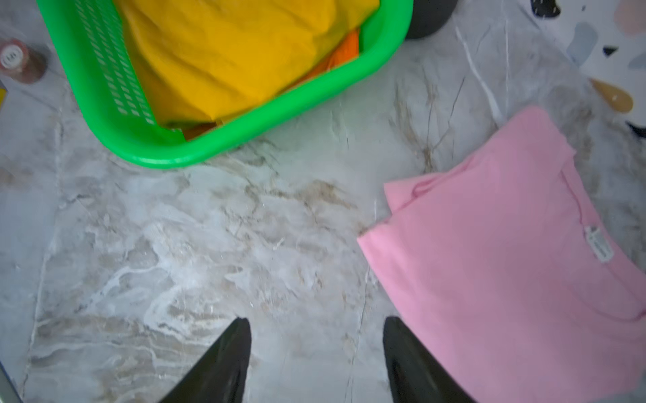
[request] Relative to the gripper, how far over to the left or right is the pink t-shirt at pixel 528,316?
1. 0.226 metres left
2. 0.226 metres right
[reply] 2
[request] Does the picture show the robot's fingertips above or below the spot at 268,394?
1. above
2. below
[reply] 1
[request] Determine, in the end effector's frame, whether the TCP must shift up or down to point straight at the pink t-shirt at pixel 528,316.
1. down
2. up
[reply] 1
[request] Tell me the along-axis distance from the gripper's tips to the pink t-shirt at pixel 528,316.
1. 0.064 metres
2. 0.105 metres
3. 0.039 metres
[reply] 2
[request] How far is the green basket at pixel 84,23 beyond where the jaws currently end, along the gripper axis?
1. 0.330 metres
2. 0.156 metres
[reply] 2
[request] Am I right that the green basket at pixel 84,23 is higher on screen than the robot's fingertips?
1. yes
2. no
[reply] 1
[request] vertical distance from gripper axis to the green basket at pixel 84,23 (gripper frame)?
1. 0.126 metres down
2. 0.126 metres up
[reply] 2
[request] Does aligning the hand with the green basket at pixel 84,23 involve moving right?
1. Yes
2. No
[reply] 2
